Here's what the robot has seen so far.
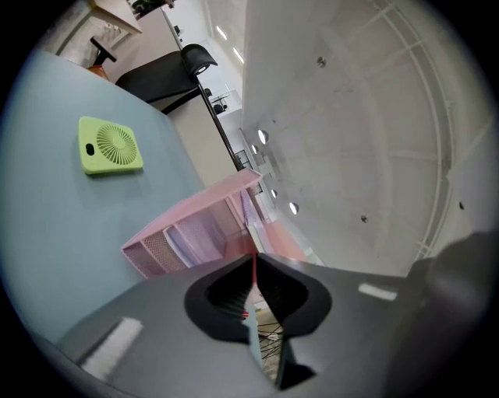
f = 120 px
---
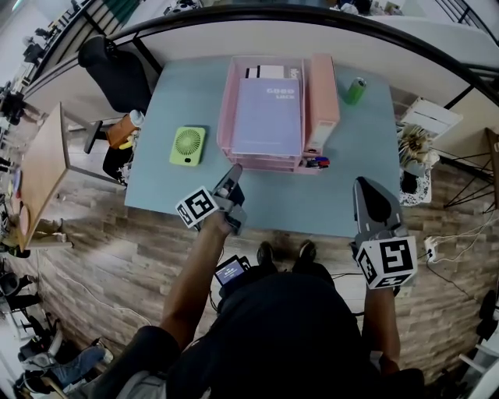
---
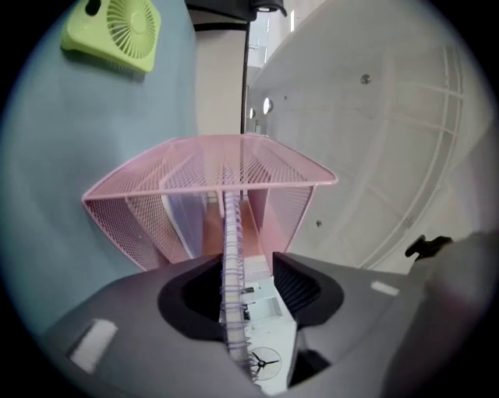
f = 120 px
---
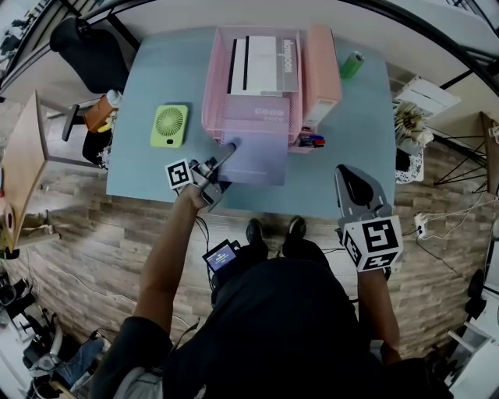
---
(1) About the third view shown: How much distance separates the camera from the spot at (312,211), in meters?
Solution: Around 3.72 metres
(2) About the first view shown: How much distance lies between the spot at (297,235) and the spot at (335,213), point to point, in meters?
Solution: Around 1.94 metres
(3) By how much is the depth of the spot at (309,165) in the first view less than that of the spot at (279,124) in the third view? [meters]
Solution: 0.65 metres
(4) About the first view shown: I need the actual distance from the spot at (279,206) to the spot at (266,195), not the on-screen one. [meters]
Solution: Around 1.29 metres
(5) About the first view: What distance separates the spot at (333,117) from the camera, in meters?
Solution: Around 2.28 metres
